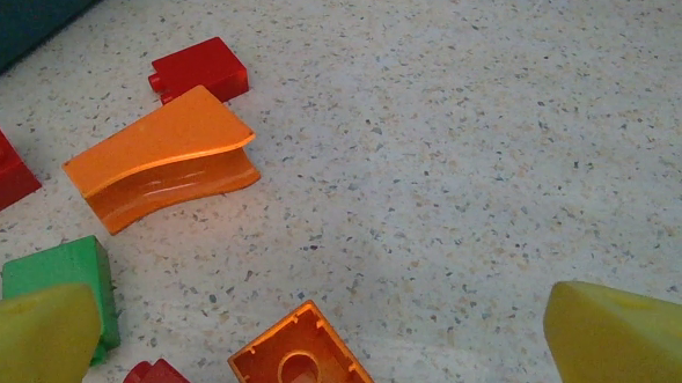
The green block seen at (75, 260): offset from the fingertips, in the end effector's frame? 87 millimeters to the left, 39 millimeters down, 56 millimeters forward
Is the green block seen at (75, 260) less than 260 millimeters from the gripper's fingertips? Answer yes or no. Yes
